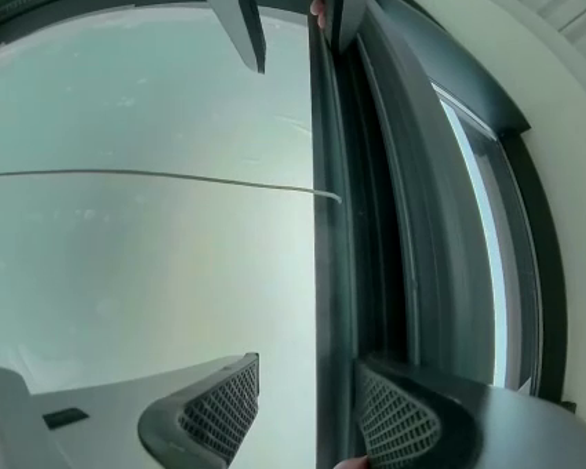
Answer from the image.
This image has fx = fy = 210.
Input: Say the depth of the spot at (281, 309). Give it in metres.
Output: 0.161
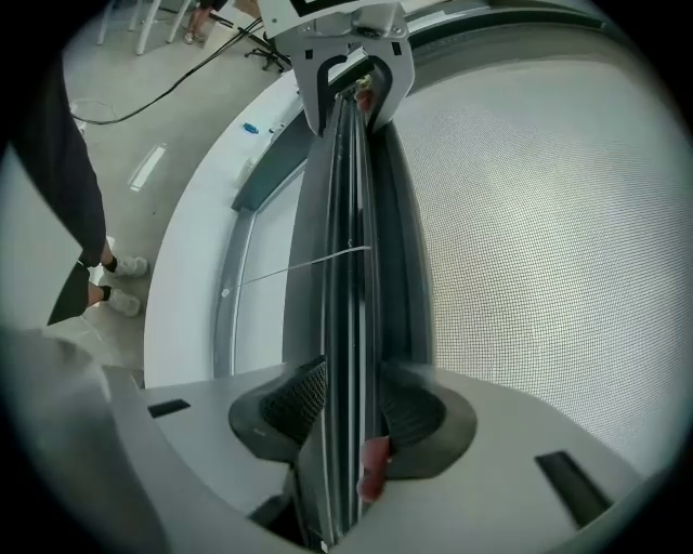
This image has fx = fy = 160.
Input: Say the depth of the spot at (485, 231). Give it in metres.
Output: 0.136
